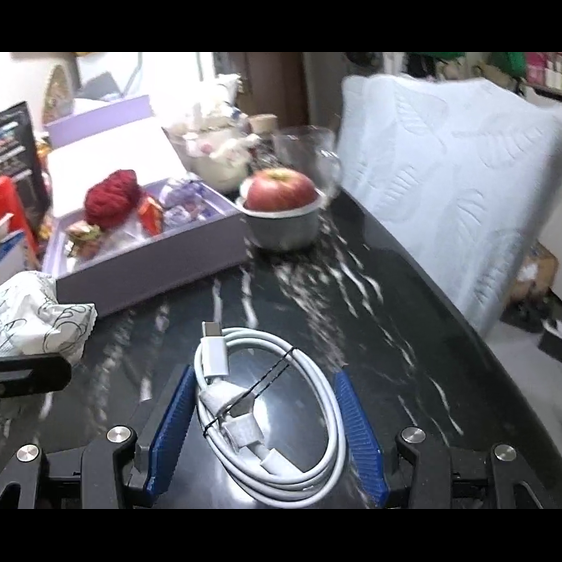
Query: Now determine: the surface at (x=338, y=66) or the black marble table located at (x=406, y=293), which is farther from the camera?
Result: the surface at (x=338, y=66)
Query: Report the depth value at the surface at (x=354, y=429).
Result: 3.6 inches
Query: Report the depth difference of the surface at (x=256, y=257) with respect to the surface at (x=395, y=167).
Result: -6.2 inches
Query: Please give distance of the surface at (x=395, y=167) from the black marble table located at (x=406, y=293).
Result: 12.5 inches
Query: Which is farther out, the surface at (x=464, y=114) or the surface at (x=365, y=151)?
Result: the surface at (x=365, y=151)
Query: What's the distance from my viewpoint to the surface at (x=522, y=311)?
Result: 45.5 inches
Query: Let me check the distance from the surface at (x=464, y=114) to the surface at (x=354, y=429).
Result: 19.5 inches
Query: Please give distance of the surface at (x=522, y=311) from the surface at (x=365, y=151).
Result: 44.9 inches
